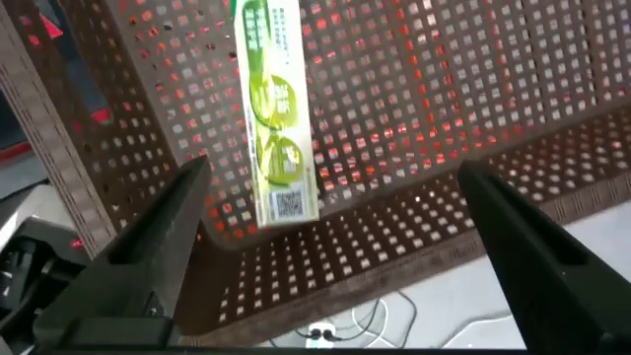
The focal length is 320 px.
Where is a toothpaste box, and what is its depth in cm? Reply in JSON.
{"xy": [281, 190], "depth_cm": 19.2}
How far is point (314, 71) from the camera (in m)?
0.24
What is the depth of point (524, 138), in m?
0.26
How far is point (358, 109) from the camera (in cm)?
25.1
